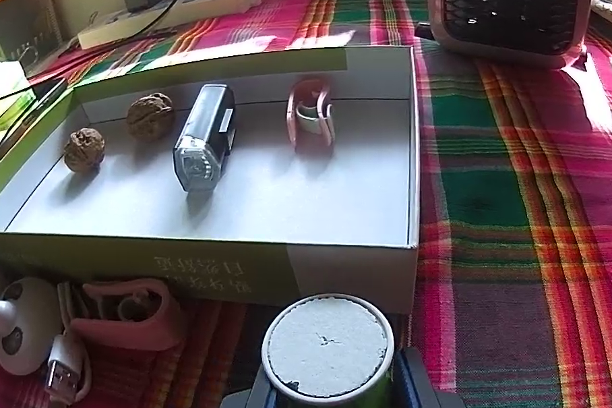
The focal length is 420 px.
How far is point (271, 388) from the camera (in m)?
0.099
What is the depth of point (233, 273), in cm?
13.6
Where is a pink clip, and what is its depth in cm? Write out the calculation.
Location: (308, 102)
Edge pixels: (286, 117), (331, 112)
Size in the image = √((331 − 286)² + (117 − 112)²) = 45 px
True size ≈ 2.3 cm
Depth = focal length × true size ÷ size in the image = 420 × 2.3 ÷ 45 = 21.5 cm
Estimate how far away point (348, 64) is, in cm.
21.8
